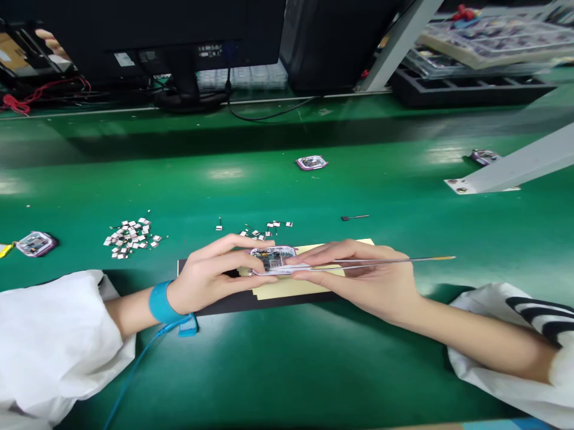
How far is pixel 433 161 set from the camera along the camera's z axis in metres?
0.457

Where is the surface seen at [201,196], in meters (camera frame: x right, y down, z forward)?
(-0.141, -0.042, 0.284)

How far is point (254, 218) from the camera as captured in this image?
0.901 feet

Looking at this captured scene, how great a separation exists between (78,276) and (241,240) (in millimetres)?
163

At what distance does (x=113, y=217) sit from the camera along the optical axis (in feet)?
0.748

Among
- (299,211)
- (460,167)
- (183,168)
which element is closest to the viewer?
(299,211)

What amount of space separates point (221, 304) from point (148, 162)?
0.384 metres

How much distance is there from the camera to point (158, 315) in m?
0.148

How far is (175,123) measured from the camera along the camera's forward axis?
1.489 ft

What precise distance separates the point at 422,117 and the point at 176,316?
73.2 centimetres

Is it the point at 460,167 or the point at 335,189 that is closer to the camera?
the point at 335,189

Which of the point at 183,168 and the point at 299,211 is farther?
the point at 183,168

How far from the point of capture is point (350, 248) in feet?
0.530

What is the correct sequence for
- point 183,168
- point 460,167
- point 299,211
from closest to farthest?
point 299,211
point 183,168
point 460,167

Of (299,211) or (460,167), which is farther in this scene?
(460,167)

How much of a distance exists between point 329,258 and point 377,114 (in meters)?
0.603

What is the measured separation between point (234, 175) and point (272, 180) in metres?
0.073

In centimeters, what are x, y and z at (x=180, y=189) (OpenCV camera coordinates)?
(-18.3, -6.1, 28.6)

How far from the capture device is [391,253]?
16.8 centimetres

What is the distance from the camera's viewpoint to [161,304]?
0.152 m

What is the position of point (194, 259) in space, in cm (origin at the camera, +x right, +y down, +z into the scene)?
(-8.3, 5.3, 15.2)

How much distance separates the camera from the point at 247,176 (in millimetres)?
338

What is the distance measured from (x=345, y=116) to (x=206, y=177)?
486 mm
